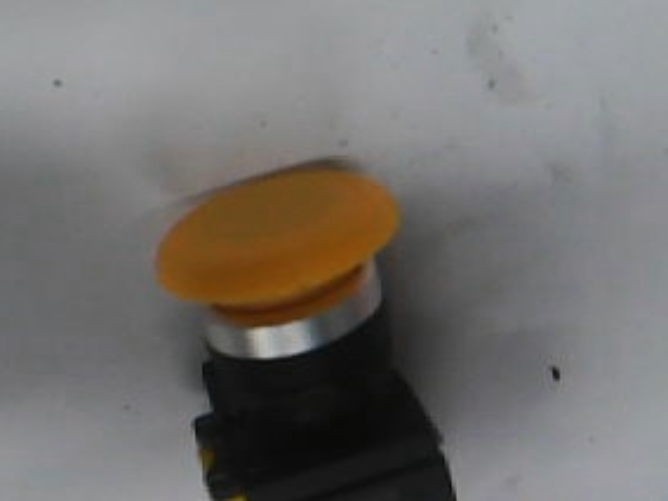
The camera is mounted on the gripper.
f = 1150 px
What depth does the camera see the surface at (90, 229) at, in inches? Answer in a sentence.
Looking through the camera, the surface at (90, 229) is about 7.5 inches away.
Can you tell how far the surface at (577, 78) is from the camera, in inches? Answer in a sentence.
Measured from the camera, the surface at (577, 78) is 7.9 inches away.
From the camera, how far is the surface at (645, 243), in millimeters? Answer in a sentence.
The surface at (645, 243) is at a depth of 212 millimeters.
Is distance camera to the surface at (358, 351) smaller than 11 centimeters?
no
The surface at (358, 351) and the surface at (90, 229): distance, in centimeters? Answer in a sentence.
The estimated distance from the surface at (90, 229) to the surface at (358, 351) is 5.1 centimeters.
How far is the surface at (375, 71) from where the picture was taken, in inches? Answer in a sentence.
The camera is separated from the surface at (375, 71) by 7.6 inches.
